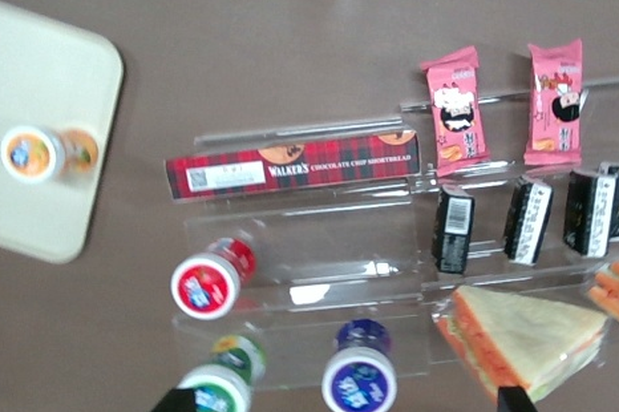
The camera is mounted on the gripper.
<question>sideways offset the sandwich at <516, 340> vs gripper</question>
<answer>Should be 109 mm to the right.</answer>
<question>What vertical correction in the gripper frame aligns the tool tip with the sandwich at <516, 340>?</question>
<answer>You'd move 71 mm down.</answer>
